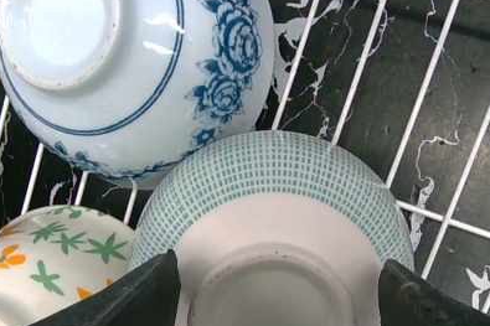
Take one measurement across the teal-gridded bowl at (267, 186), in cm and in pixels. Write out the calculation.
Physical size: about 7.9 cm
Opposite edges: (180, 306), (407, 228)
Apparent size = sqrt((407 - 180)^2 + (306 - 228)^2) = 240 px
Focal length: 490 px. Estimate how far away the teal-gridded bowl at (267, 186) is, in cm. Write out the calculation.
Distance = focal length * physical size / apparent size = 490 * 7.9 / 240 = 16.1 cm
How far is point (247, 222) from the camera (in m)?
0.144
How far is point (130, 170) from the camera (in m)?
0.187
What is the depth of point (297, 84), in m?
0.243
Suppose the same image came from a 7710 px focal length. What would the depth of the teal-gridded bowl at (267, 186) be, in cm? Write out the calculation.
Distance = focal length * physical size / apparent size = 7710 * 7.9 / 240 = 253.8 cm
